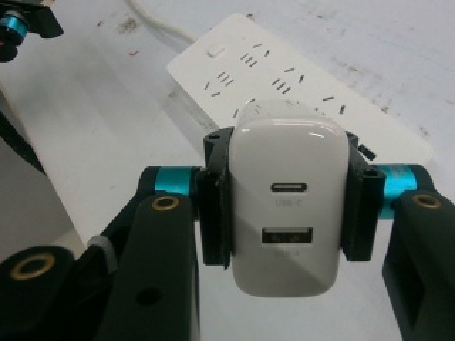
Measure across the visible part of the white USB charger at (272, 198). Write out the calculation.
Real span ~ 3.4 cm
Opposite edges: (232, 198), (343, 198)
Span in pixels = 343 - 232 = 111 px
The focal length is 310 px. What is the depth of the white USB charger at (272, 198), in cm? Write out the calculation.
Depth = focal length * real span / span in pixels = 310 * 3.4 / 111 = 9.5 cm
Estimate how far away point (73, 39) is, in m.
0.40
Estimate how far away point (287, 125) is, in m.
0.09
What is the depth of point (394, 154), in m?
0.18
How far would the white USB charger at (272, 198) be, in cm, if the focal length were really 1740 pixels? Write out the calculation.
Depth = focal length * real span / span in pixels = 1740 * 3.4 / 111 = 53.3 cm
